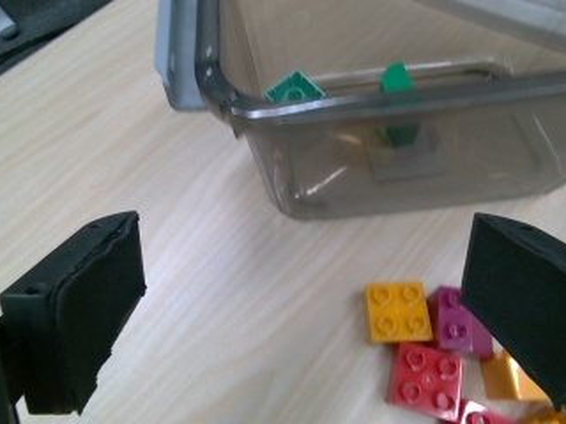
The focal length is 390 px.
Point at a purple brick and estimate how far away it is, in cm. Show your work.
Position in the image: (462, 336)
Opposite edges: (455, 288), (463, 349)
Apparent span = sqrt((463 - 455)**2 + (349 - 288)**2) = 62 px
Physical span ~ 3.0 cm
Depth = focal length * physical span / apparent span = 390 * 3.0 / 62 = 18.9 cm
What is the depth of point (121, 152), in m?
0.302
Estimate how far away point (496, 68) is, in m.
0.302
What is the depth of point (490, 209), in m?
0.252
